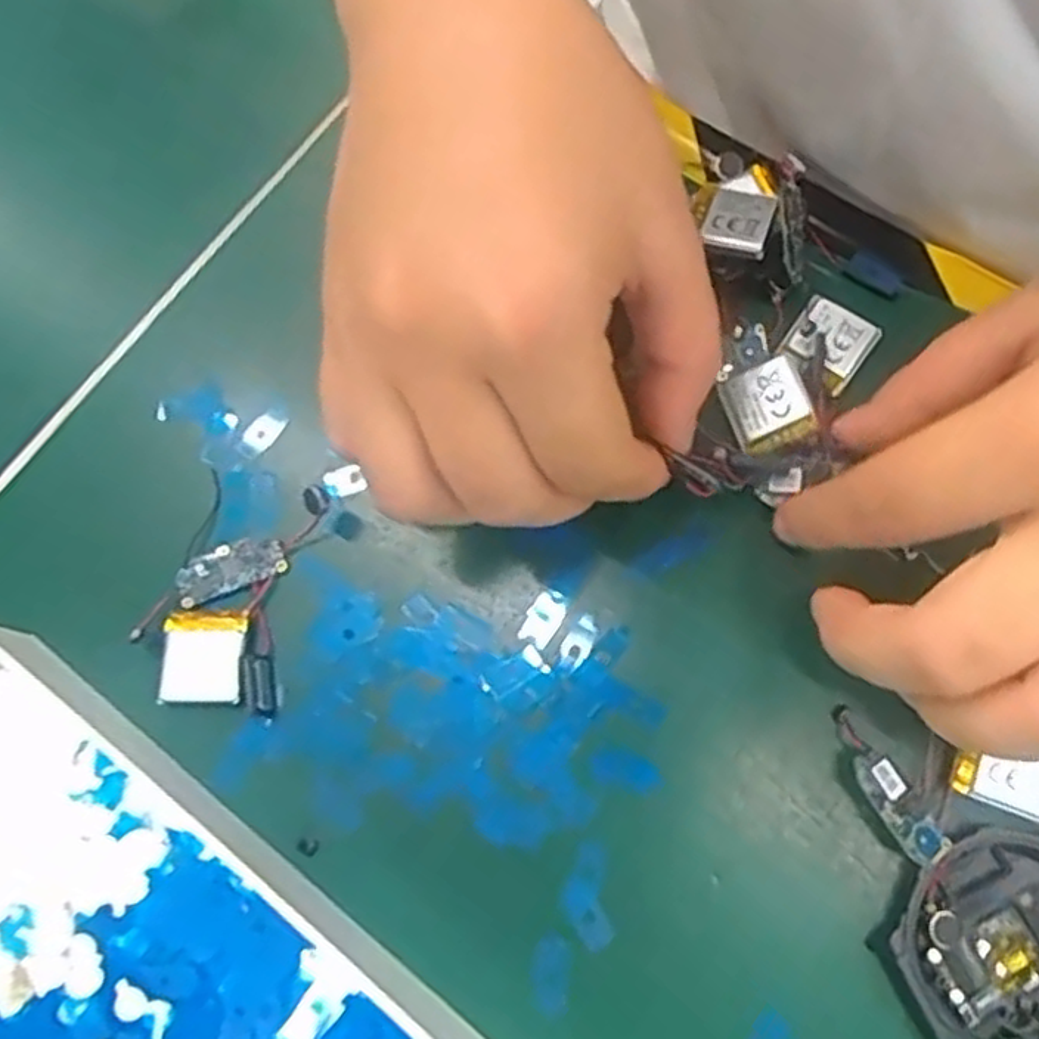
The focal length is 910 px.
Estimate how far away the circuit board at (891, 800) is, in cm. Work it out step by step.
Edges: (857, 754), (934, 860)
Actual size ~ 2.9 cm
Size in the image = sqrt((934 - 857)**2 + (860 - 754)**2) = 131 px
Depth = focal length * actual size / size in the image = 910 * 2.9 / 131 = 20.1 cm
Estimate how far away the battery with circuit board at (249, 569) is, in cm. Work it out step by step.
Edges: (310, 484), (237, 706)
Actual size ~ 6.1 cm
Size in the image = sqrt((310 - 237)**2 + (706 - 484)**2) = 234 px
Depth = focal length * actual size / size in the image = 910 * 6.1 / 234 = 23.7 cm
